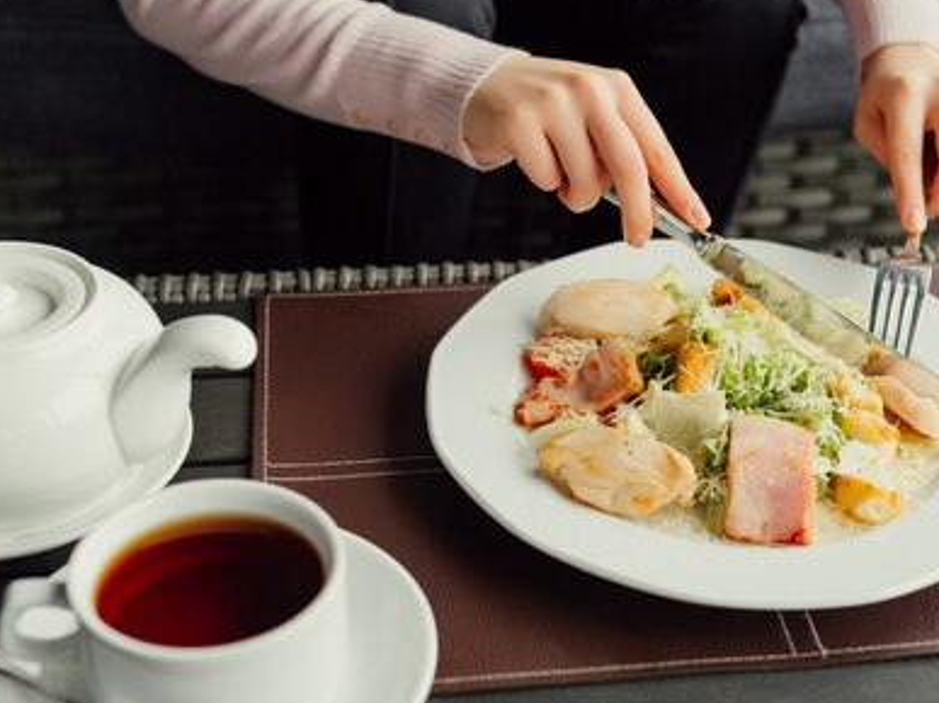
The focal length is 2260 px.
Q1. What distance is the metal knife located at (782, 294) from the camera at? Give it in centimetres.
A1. 106.9 cm

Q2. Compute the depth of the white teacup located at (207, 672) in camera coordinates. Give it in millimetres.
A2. 804 mm

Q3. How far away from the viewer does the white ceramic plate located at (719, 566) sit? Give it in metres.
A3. 0.919 m

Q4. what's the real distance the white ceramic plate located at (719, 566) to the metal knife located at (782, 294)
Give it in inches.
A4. 7.6 in

